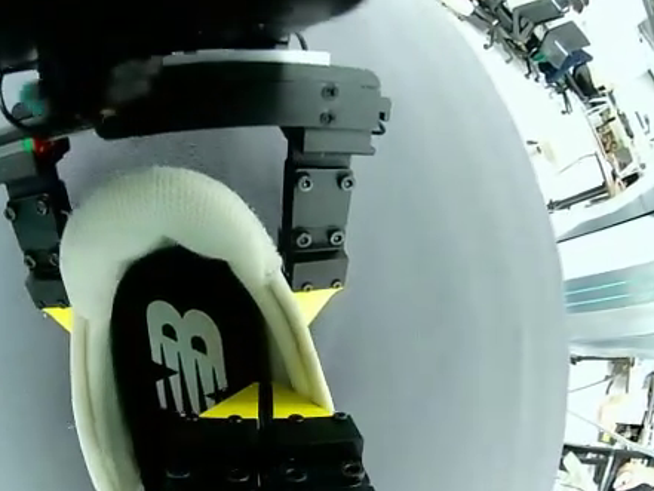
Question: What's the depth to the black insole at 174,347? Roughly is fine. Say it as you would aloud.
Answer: one hundred six millimetres

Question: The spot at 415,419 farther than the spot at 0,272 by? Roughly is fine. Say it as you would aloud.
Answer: eighty-five millimetres

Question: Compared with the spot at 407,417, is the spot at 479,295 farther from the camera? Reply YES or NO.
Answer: YES

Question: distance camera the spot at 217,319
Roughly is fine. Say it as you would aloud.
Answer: one hundred seventeen millimetres

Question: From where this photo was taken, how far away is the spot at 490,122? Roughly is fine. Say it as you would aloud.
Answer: three hundred sixteen millimetres

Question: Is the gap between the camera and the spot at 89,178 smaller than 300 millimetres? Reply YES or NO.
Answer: YES

